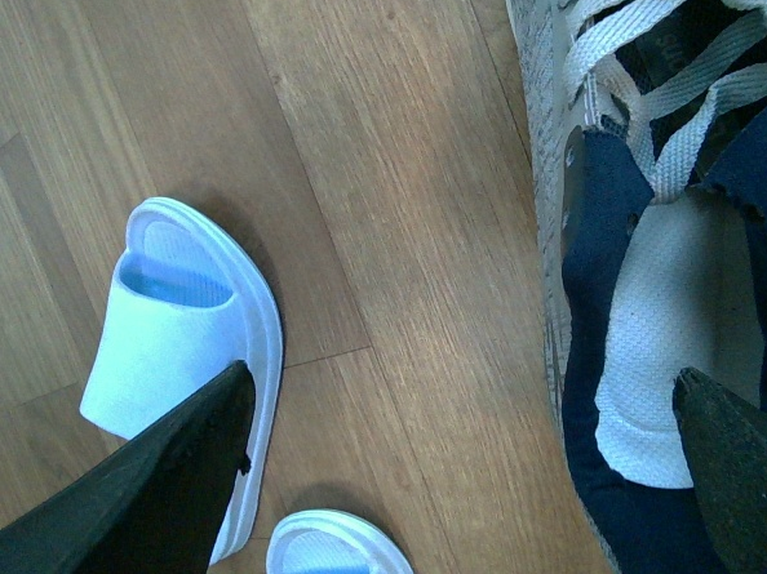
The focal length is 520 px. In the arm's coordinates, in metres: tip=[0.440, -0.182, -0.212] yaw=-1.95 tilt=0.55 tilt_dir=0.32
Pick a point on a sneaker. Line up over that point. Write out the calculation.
Sneaker: at (675, 274)
Where the gripper would land: (541, 290)
Offset right in the image ≈ 0.048 m
Offset up in the image ≈ 0.015 m
Image right, in the arm's axes = (cos(yaw), sin(yaw)) = (cos(-1.95), sin(-1.95)) = (-0.370, -0.929)
Image up, in the arm's axes = (-sin(yaw), cos(yaw)) = (0.929, -0.370)
Move = offset right × image right + offset up × image up = 0.048 × (-0.370, -0.929) + 0.015 × (0.929, -0.370) = (-0.004, -0.050) m
Goal = tip + move = (0.440, -0.182) + (-0.004, -0.050) = (0.436, -0.232) m
Length of the move = √((-0.004)² + (-0.050)²) = 0.050 m
Already lined up (within 0.02 m)? 0.050 ≥ 0.02, so no
